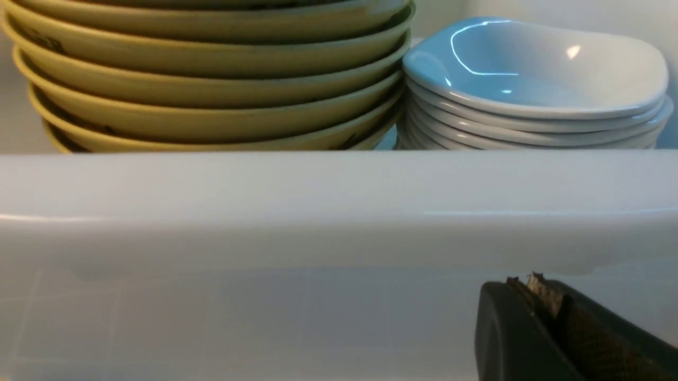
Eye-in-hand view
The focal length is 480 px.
**Question:** what depth is the point at column 601, row 129 at
Use mm.
**Answer:** It's 204 mm away.

**Question:** For my depth test, please say which of the point at column 422, row 100 and the point at column 133, row 180 is the farther object.
**Answer:** the point at column 422, row 100

**Question:** Please estimate how far the point at column 238, row 106 lies from the point at column 553, row 37. Use mm.
**Answer:** Roughly 197 mm in a straight line.

**Question:** The point at column 553, row 37 is further than the point at column 72, row 119 by how much? Use mm.
**Answer:** Looks like 67 mm.

**Question:** Looking at this photo, what's the depth of the point at column 238, row 106? Use mm.
**Answer:** Around 203 mm.

**Question:** what is distance between the point at column 241, row 144 and the point at column 133, row 180
Use mm.
**Answer:** Somewhere around 85 mm.

**Question:** So how far away from us is the point at column 241, row 144 in this picture? Use mm.
**Answer:** Maybe 210 mm.

**Question:** Distance between the point at column 601, row 129 and the point at column 72, row 119 please
Use mm.
**Answer:** About 234 mm, straight-line.

